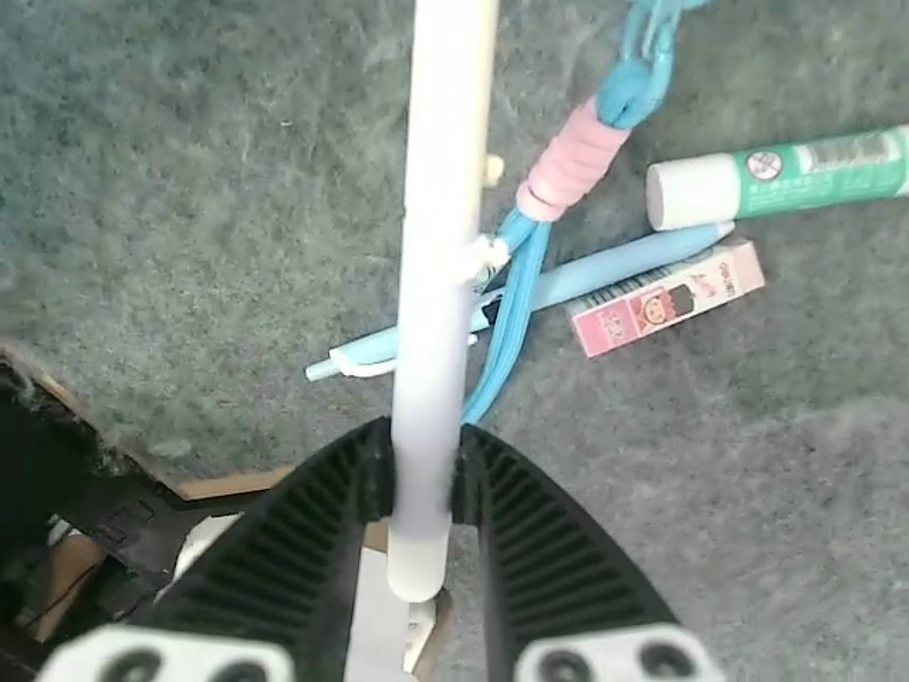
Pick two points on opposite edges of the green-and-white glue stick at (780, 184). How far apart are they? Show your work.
True size ~ 1.9 cm
Edge pixels: (774, 145), (784, 210)
Size in pixels = sqrt((784 - 774)**2 + (210 - 145)**2) = 66 px
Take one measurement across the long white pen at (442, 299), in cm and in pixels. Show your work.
True size ~ 1.3 cm
Edge pixels: (399, 297), (471, 302)
Size in pixels = sqrt((471 - 399)**2 + (302 - 297)**2) = 72 px
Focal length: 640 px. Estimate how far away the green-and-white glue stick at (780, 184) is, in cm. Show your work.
Depth = focal length * true size / size in pixels = 640 * 1.9 / 66 = 18.4 cm
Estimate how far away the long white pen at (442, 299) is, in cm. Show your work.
Depth = focal length * true size / size in pixels = 640 * 1.3 / 72 = 11.6 cm
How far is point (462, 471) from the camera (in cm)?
12.4
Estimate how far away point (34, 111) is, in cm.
19.2
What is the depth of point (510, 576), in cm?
9.4
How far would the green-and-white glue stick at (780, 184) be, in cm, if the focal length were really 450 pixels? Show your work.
Depth = focal length * true size / size in pixels = 450 * 1.9 / 66 = 13.0 cm
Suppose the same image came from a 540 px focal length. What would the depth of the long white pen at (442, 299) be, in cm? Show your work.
Depth = focal length * true size / size in pixels = 540 * 1.3 / 72 = 9.8 cm
